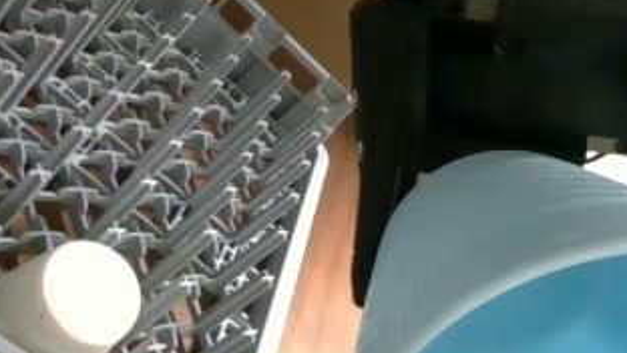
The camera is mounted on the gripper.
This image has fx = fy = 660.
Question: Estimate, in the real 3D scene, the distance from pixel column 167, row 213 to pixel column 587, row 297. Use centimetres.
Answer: 44.2

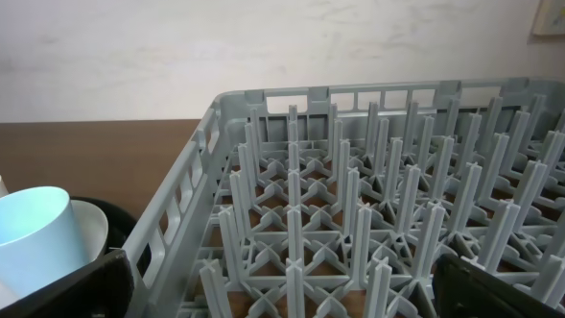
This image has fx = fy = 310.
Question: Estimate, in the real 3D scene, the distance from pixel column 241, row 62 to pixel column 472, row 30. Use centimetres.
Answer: 40.6

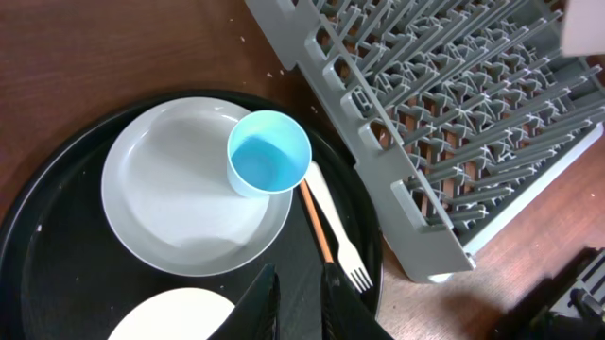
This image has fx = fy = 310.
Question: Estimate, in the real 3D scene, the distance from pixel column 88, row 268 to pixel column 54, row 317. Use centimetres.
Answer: 4.4

